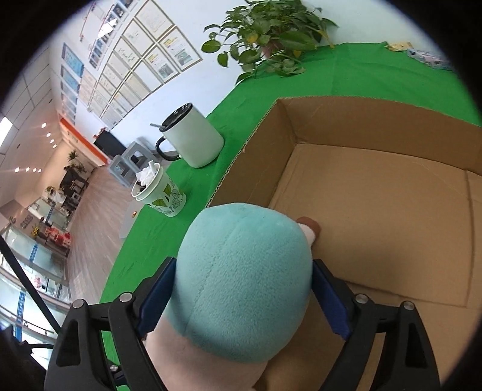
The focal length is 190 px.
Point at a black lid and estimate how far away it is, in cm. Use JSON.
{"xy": [176, 117], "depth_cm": 26.7}
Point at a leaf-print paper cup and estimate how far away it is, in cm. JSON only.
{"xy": [160, 192], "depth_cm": 25.7}
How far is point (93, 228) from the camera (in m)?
2.624
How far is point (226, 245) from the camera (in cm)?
8.4
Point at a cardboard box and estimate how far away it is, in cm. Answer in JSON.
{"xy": [361, 120], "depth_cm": 15.5}
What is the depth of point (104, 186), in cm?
341.2
